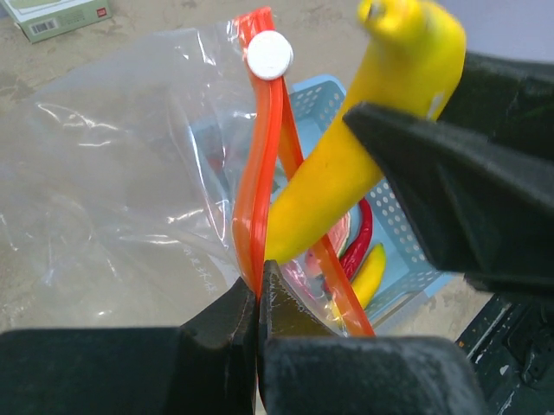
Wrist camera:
[INFO] pixel (189, 258) z distance from camera: 40.2 centimetres
[INFO] viewer distance to pixel (140, 125): 43.5 centimetres
[INFO] pixel (140, 125) ↔ pixel (37, 200) distance: 14.7 centimetres
[INFO] pixel (388, 92) distance from viewpoint: 11.4 centimetres
[INFO] est. distance pixel (189, 258) to pixel (36, 83): 29.3 centimetres
[INFO] pixel (55, 145) depth: 40.0 centimetres
[INFO] pixel (388, 92) → pixel (178, 27) length: 48.6 centimetres
